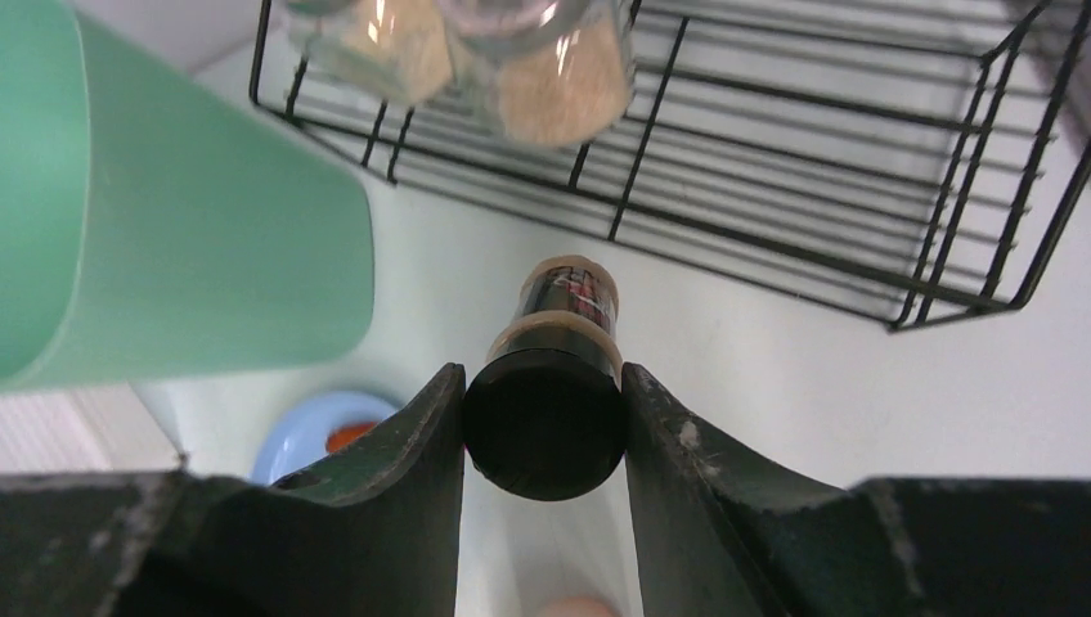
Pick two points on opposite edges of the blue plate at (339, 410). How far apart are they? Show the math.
Actual span ≈ 4.5 cm
Opposite edges: (299, 404), (325, 446)
Span in the image = √((325 − 299)² + (446 − 404)²) = 49 px
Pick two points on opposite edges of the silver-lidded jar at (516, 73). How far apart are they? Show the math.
Actual span ≈ 8.6 cm
Opposite edges: (454, 73), (632, 73)
Span in the image = 632 − 454 = 178 px
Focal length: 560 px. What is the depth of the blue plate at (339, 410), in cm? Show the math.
Depth = focal length × actual span / span in the image = 560 × 4.5 / 49 = 51.4 cm
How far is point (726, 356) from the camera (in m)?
0.415
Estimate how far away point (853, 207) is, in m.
0.398
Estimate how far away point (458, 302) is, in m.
0.479
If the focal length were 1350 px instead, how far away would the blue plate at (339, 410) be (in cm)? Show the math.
Depth = focal length × actual span / span in the image = 1350 × 4.5 / 49 = 124.0 cm
